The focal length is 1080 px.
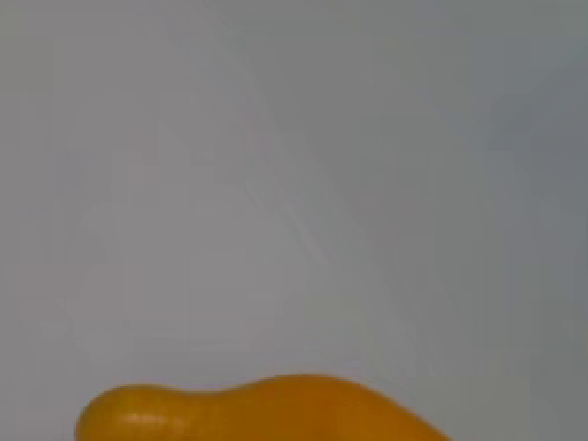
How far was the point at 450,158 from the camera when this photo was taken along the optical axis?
349 millimetres

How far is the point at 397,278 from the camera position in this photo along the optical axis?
0.319 m

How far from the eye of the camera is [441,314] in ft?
1.028

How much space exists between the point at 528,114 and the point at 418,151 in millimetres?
42

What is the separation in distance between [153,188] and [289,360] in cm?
7.4

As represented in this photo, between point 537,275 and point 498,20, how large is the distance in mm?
111

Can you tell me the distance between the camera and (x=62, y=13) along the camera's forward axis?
376mm

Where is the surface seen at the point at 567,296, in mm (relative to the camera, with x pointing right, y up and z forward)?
(80, -22, 322)

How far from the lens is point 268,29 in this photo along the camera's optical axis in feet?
1.245

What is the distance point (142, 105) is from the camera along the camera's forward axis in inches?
13.91

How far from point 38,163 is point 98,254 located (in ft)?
0.133

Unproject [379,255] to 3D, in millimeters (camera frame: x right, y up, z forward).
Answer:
(26, -11, 324)

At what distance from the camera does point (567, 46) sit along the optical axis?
1.270ft

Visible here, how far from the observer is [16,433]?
0.912 ft

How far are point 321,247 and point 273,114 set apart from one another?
0.055 m

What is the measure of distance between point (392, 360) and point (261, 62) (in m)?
0.121

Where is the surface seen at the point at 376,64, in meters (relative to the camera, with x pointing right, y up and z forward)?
(0.028, 0.053, 0.373)

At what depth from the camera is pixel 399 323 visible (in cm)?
31.0
